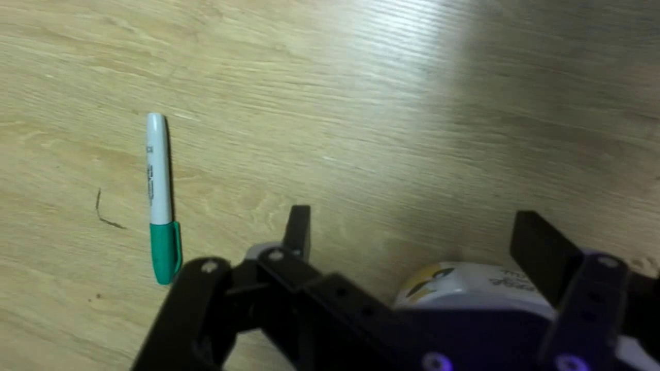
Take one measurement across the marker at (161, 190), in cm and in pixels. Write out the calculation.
Real size ≈ 13.9 cm
Endpoints: (157, 113), (168, 283)
Size in pixels = √((168 - 157)² + (283 - 113)²) = 170 px
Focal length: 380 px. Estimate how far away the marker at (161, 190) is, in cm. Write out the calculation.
Distance = focal length · real size / size in pixels = 380 · 13.9 / 170 = 31.1 cm
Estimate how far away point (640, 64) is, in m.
0.253
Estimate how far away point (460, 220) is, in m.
0.284
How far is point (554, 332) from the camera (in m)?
0.077
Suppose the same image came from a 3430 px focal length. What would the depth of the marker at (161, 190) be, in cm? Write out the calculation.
Distance = focal length · real size / size in pixels = 3430 · 13.9 / 170 = 280.5 cm
